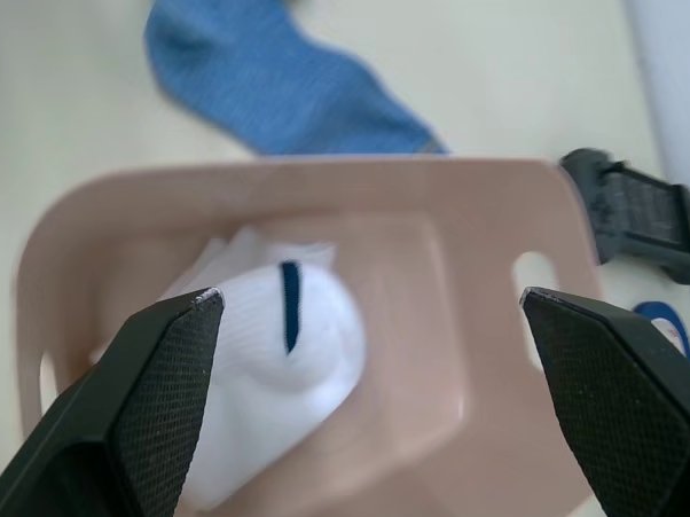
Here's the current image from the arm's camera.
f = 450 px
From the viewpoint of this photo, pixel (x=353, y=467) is 249mm away.
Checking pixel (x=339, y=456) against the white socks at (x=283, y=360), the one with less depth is the white socks at (x=283, y=360).
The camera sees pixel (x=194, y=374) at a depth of 83mm.
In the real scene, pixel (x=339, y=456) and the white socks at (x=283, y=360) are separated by 81mm, point to point.
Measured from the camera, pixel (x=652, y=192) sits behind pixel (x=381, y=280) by 140mm.
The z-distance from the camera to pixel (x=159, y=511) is 67mm.
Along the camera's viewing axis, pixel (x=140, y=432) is 62mm out.
